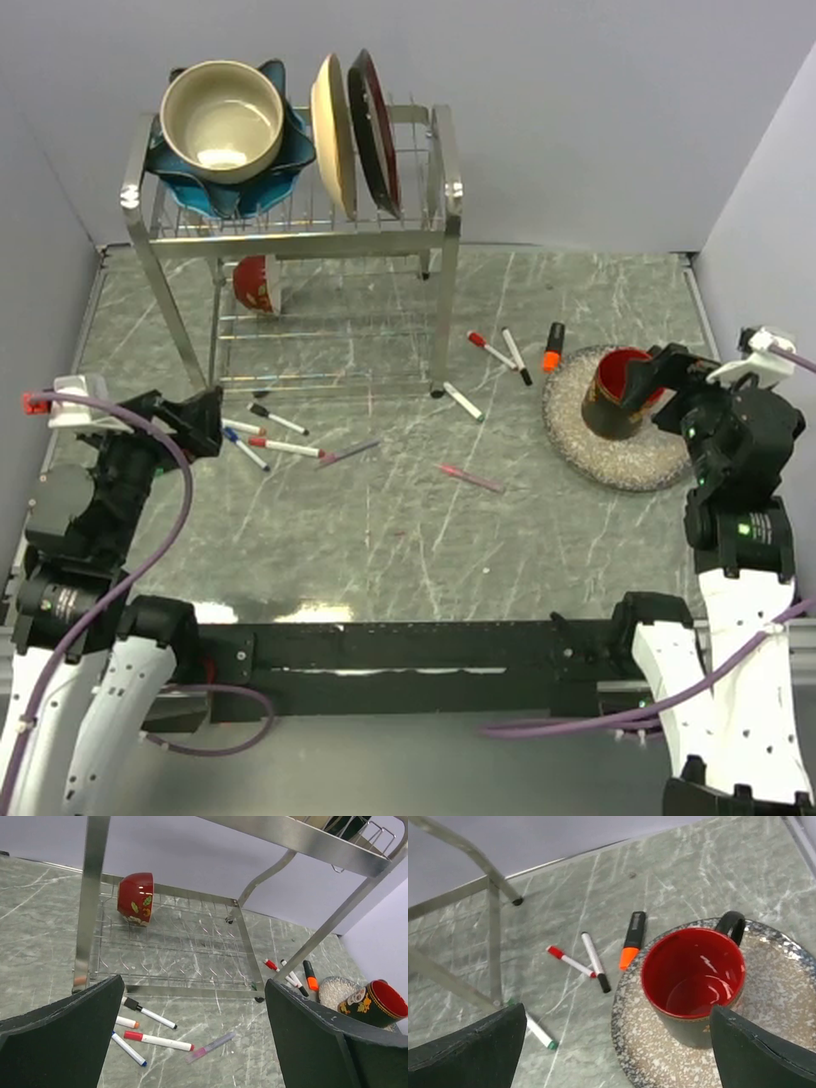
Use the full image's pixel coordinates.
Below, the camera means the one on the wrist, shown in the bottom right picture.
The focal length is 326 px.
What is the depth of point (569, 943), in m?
0.56
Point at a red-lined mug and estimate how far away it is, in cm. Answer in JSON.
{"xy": [694, 983], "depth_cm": 40.7}
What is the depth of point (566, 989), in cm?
51.3
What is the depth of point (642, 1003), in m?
0.45
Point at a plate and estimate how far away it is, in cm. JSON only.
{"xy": [786, 1024], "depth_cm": 38.0}
